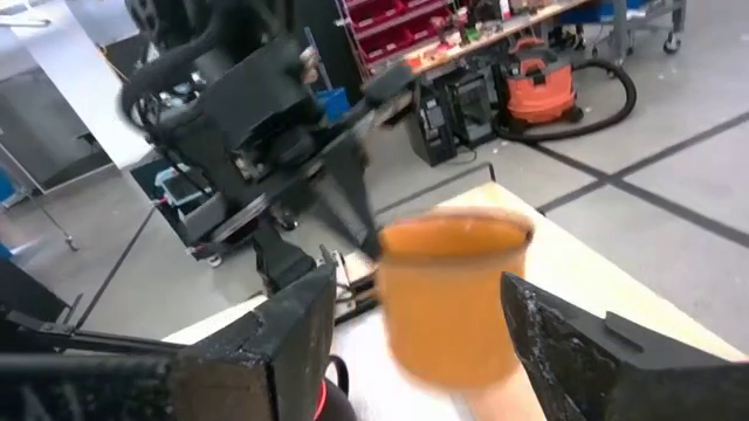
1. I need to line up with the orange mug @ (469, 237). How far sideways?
right: 2.4 inches
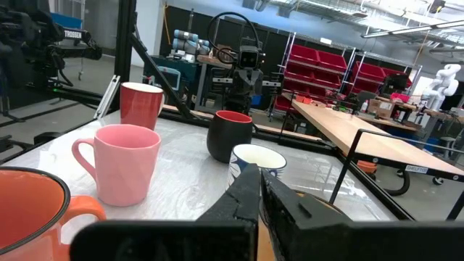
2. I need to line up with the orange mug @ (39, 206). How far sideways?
left: 7.3 inches
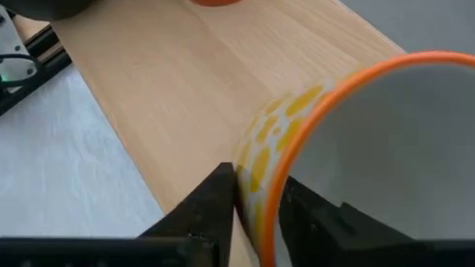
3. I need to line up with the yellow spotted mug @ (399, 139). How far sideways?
right: 2.4 inches
